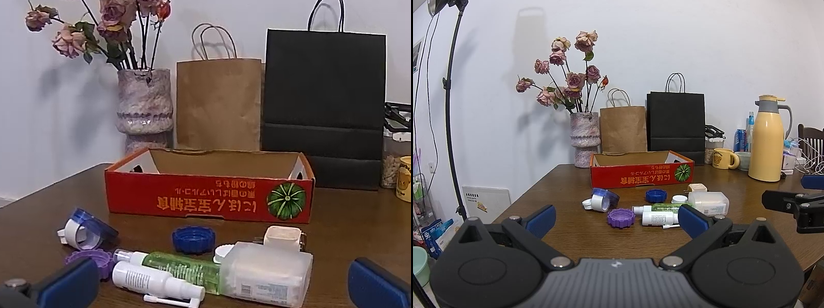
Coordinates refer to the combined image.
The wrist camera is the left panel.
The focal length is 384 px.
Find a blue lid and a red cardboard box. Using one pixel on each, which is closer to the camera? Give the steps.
Blue lid: at (193, 239), depth ≈ 46.1 cm
Red cardboard box: at (208, 197), depth ≈ 58.0 cm
Depths: 46.1 < 58.0
Closer to the camera: blue lid
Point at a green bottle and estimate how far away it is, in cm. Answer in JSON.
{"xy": [183, 267], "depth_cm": 38.0}
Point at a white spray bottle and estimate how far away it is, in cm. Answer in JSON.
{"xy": [154, 279], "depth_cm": 35.8}
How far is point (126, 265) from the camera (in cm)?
37.6
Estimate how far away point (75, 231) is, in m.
0.442
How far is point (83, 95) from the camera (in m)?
0.992
